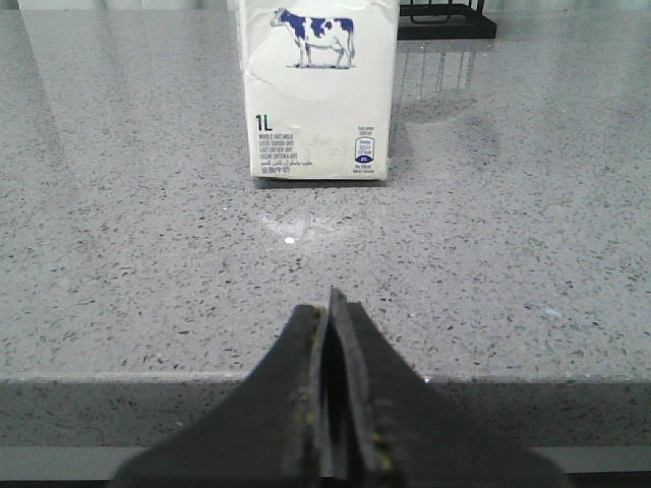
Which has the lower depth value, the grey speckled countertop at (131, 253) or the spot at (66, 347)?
spot at (66, 347)
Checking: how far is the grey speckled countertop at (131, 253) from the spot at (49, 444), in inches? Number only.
3
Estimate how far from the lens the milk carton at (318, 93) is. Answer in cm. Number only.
25
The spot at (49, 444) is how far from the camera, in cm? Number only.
18
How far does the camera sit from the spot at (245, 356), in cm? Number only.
17
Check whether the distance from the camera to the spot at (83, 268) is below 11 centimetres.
No
